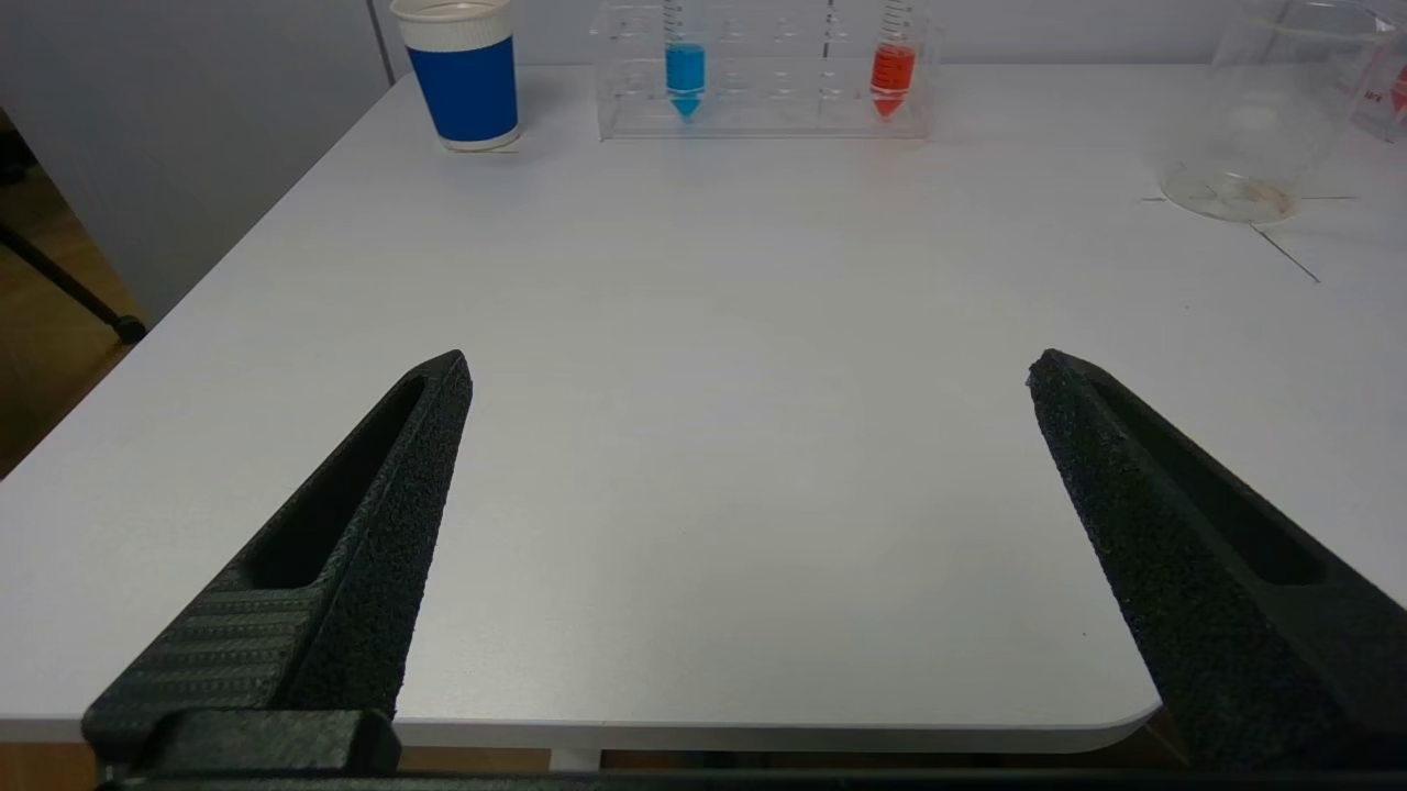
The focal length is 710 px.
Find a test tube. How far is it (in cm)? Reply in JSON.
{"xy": [686, 58], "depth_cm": 50.3}
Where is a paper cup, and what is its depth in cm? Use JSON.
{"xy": [471, 117], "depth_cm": 49.6}
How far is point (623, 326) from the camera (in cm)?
34.9
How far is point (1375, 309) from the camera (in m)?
0.35
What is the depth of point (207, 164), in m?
0.77
